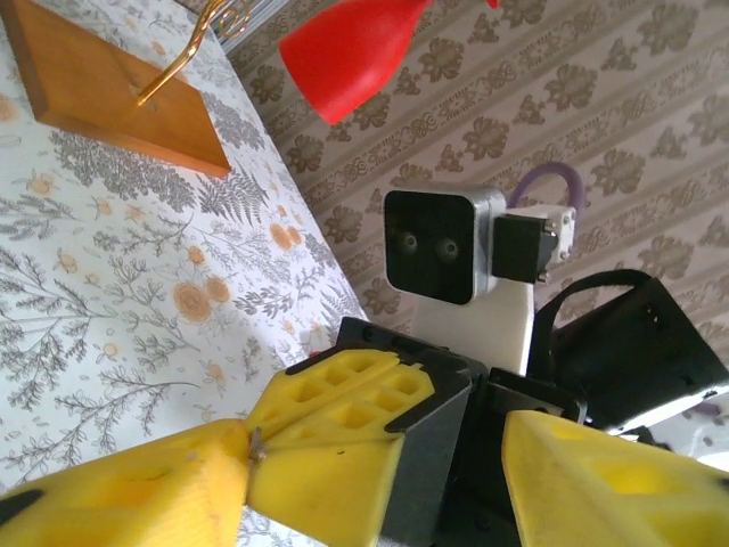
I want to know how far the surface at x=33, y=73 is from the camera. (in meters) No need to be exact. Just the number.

0.34

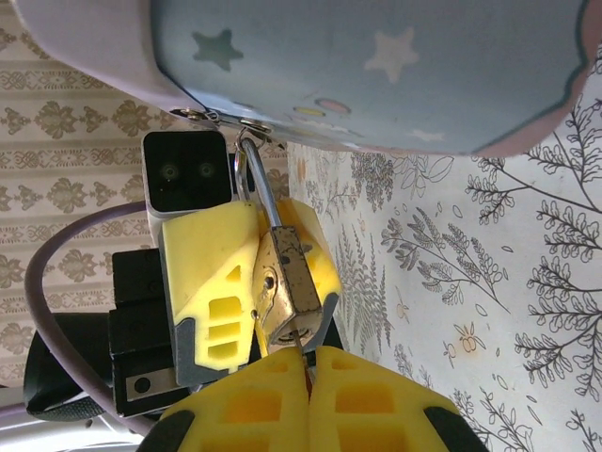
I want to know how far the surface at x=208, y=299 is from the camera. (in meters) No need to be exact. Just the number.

0.11

